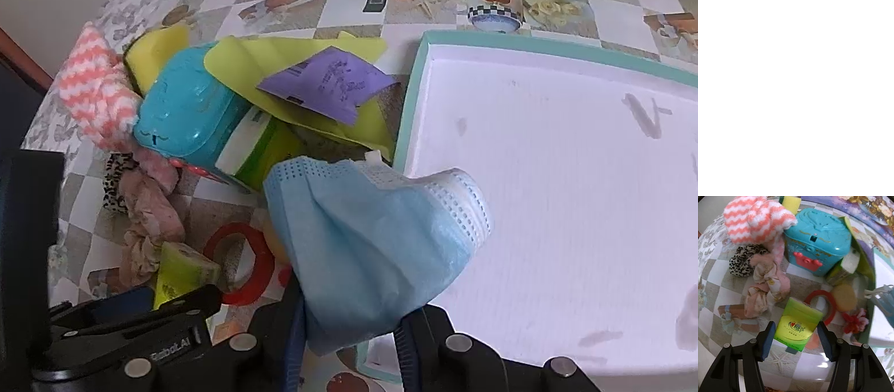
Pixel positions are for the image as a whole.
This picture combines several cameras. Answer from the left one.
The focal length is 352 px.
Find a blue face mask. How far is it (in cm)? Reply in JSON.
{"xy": [374, 245], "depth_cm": 10.3}
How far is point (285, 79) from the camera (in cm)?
20.2
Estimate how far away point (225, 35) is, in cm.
35.9
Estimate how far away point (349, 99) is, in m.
0.205
